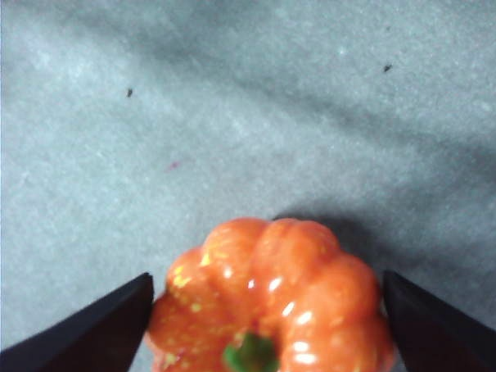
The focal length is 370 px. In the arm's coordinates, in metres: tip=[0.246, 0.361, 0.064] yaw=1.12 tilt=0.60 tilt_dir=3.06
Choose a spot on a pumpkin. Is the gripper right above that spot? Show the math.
Pumpkin: at (270, 311)
Where the gripper would land: (271, 284)
Error right in the picture ≈ 0.006 m
Error up in the picture ≈ -0.006 m
Picture right, in the arm's axes = (cos(yaw), sin(yaw)) = (cos(1.12), sin(1.12)) = (0.436, 0.900)
Picture up, in the arm's axes = (-sin(yaw), cos(yaw)) = (-0.900, 0.436)
Move = error right * picture right + error up * picture up = 0.006 * (0.436, 0.900) + (-0.006) * (-0.900, 0.436) = (0.008, 0.003) m
Goal = tip + move = (0.246, 0.361) + (0.008, 0.003) = (0.254, 0.364) m
Distance to move = sqrt(0.008^2 + 0.003^2) = 0.009 m
Lined up (within 0.02 m)? 0.009 < 0.02, so yes
